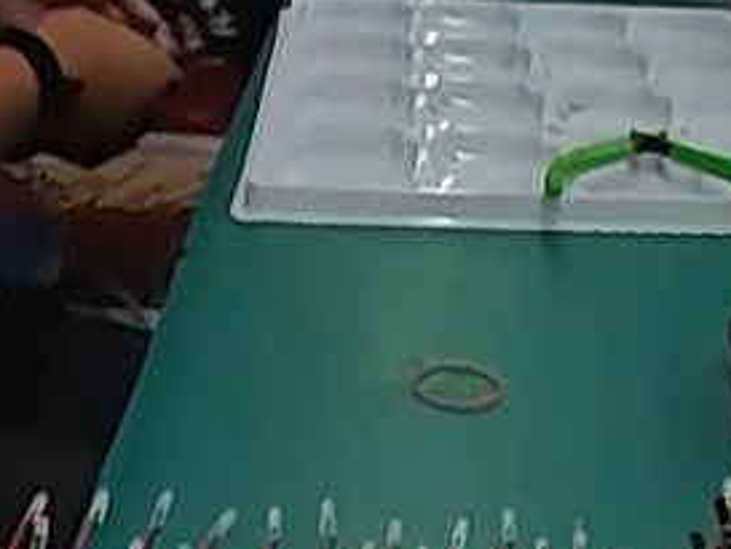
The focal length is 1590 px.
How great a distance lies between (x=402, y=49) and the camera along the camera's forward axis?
94.4 cm

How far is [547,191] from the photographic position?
69.9 centimetres

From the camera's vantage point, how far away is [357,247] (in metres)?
0.685

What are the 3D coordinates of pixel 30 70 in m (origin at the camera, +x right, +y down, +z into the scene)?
(-0.174, -0.106, 0.860)

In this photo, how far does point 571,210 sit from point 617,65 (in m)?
0.284

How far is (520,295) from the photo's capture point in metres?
0.683

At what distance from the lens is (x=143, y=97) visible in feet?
3.262

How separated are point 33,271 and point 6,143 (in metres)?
0.099

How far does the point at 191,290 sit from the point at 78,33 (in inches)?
14.00

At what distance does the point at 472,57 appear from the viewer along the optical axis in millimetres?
984

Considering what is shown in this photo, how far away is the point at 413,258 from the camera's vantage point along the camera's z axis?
0.685m

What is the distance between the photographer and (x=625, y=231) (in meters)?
0.700

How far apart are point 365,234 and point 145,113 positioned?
13.75 inches

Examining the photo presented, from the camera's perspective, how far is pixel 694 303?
2.227 feet

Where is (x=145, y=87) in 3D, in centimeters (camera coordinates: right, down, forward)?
(-13.3, -11.4, 99.6)

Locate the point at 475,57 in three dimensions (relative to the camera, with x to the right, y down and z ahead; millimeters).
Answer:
(68, -132, 981)
